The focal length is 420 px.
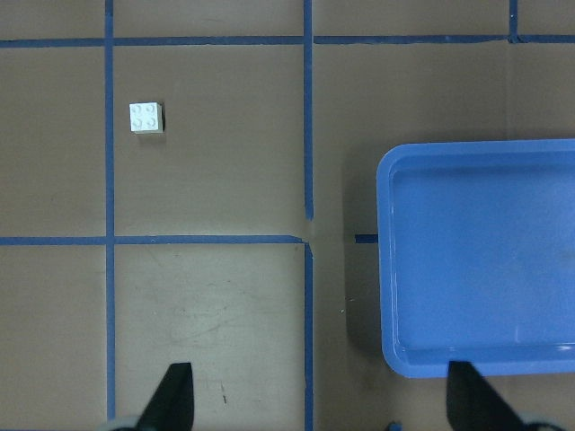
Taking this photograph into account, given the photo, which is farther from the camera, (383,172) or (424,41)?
(424,41)

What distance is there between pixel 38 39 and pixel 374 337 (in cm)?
54.1

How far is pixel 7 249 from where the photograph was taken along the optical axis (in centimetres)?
50.2

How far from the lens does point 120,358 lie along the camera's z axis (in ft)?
1.64

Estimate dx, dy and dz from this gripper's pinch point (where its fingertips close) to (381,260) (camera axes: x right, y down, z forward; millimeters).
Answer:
(90, -8, 308)

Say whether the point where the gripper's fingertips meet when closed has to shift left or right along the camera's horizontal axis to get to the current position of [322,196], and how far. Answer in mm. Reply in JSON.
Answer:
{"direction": "right", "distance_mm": 27}

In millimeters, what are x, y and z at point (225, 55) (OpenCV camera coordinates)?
(-77, -195, 500)

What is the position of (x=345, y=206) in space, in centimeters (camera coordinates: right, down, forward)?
(6.6, -1.3, 49.8)

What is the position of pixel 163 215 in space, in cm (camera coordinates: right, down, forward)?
(-15.1, -0.2, 50.1)

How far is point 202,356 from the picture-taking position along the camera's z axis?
50.0cm

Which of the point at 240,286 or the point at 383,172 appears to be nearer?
the point at 383,172

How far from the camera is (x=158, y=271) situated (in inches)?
19.71

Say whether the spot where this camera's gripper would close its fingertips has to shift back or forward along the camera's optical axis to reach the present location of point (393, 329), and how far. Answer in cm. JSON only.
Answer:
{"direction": "forward", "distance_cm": 31.0}

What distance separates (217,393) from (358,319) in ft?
0.62

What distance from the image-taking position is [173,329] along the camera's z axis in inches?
19.70

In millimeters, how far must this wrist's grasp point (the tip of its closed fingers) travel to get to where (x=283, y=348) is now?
354

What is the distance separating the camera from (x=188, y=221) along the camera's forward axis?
50.0 centimetres

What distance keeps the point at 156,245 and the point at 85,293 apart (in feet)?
0.34

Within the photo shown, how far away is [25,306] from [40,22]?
344 millimetres

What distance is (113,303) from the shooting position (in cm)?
50.1

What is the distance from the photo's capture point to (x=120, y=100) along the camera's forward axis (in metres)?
0.50

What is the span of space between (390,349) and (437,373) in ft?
0.19

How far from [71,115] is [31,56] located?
87mm

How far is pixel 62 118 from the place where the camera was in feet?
1.65

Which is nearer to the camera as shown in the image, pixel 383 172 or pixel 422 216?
pixel 383 172
